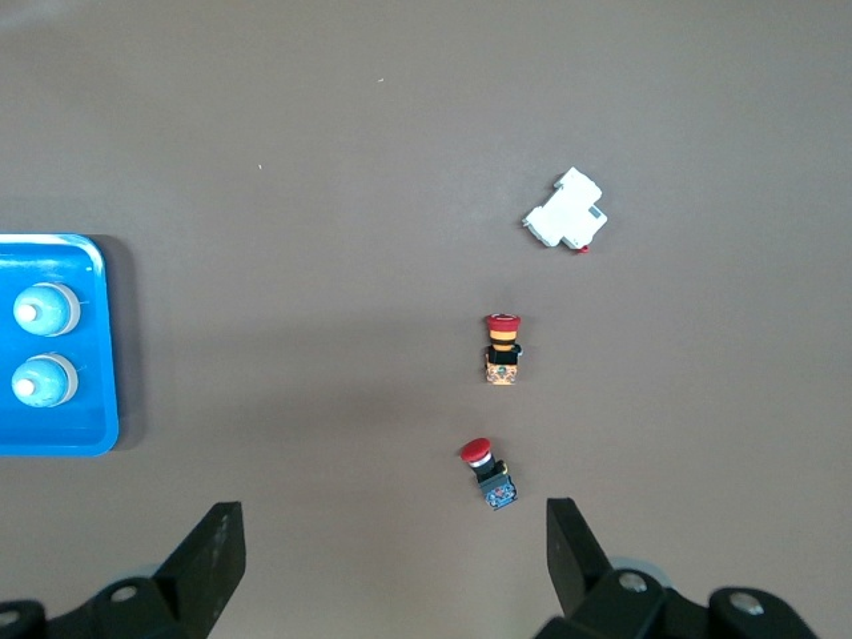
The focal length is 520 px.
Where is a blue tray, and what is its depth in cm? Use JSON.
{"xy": [81, 426], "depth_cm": 63.5}
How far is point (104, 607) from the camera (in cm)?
9.9
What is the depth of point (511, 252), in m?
0.586
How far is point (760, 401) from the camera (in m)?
0.595
